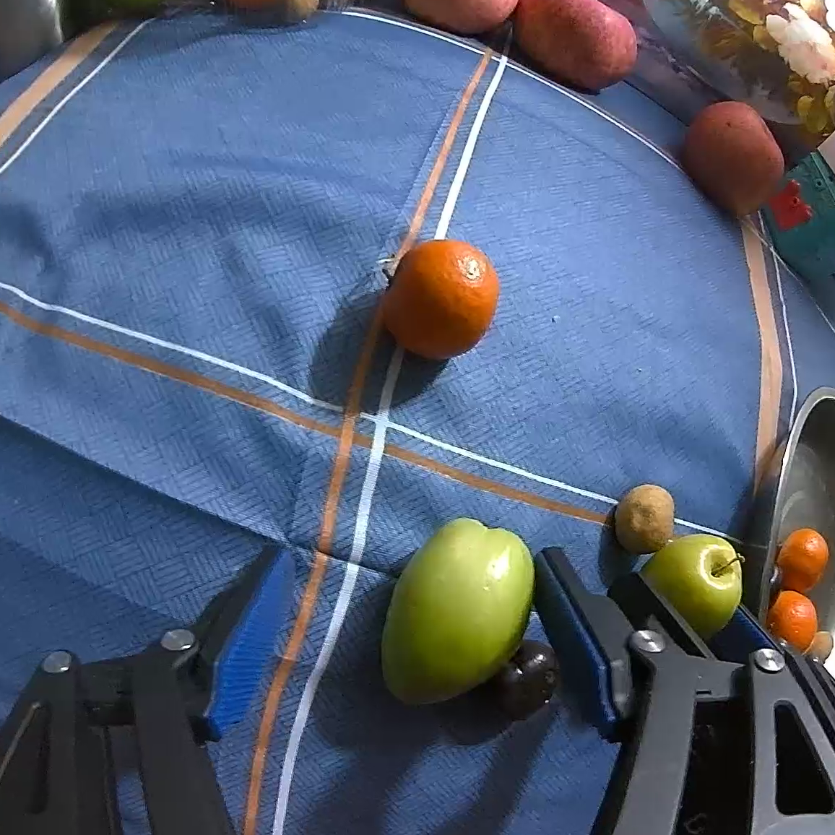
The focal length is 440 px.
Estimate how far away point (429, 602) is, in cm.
10.1
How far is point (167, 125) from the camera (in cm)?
13.0
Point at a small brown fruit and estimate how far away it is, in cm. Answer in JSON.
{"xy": [643, 517], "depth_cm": 13.8}
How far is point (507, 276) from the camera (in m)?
0.15
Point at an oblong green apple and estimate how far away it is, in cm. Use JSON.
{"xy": [459, 608], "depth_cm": 9.9}
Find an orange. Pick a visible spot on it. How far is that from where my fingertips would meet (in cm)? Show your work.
Where the fingertips would meet: at (407, 549), depth ~ 13.1 cm
Orange: at (438, 305), depth ~ 11.5 cm
Ahead = object depth - fingertip depth = 11.5 - 13.1 = -1.6 cm
Right of the fingertips ~ 0.9 cm
Down from the fingertips ~ -6.9 cm
Straight-line distance = sqrt(ahead**2 + right**2 + down**2) = sqrt((-1.6)**2 + 0.9**2 + (-6.9)**2) = 7.1 cm
